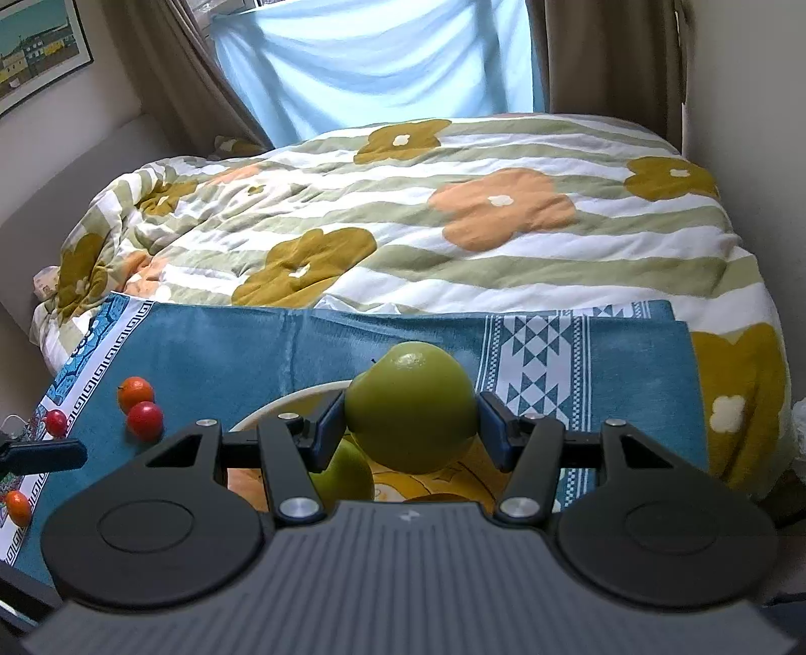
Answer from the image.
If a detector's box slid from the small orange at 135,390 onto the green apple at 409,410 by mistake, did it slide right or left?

right

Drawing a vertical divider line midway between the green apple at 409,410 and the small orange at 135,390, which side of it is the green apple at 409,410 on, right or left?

right

